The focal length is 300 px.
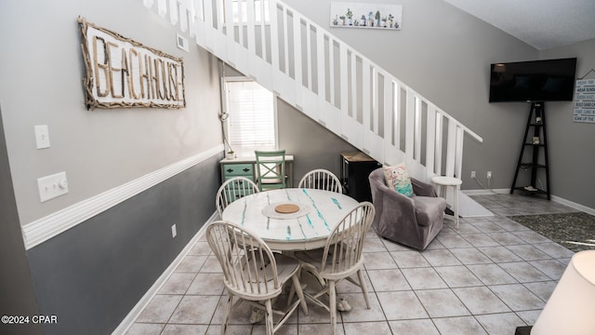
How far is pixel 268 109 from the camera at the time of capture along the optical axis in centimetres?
480

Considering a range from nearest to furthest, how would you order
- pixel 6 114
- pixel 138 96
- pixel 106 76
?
1. pixel 6 114
2. pixel 106 76
3. pixel 138 96

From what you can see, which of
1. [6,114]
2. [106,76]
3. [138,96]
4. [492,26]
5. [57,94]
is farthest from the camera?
[492,26]

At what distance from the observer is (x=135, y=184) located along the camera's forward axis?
2.23 metres

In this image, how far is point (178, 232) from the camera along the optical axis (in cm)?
299

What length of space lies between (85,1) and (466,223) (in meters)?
4.31

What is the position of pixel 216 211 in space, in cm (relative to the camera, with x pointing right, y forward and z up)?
(-113, 418, -62)

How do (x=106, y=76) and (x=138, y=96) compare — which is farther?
(x=138, y=96)

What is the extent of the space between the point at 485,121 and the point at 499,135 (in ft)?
1.13

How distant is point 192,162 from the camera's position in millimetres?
3398

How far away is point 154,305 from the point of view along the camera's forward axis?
2322 millimetres

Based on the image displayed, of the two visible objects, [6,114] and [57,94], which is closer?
[6,114]

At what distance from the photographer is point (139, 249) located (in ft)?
7.52

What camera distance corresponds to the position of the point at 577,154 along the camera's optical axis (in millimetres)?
4203

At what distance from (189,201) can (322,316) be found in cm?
189

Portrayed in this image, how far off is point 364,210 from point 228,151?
3.22 metres

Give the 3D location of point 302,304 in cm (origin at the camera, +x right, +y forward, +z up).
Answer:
(4, 211, -97)

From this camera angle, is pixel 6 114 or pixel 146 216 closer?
pixel 6 114

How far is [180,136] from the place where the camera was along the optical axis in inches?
122

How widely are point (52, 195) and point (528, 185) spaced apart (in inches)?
246

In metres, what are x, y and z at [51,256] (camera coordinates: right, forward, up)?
(-1.23, 1.50, -0.44)

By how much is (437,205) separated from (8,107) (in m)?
3.50

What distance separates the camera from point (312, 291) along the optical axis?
8.04ft
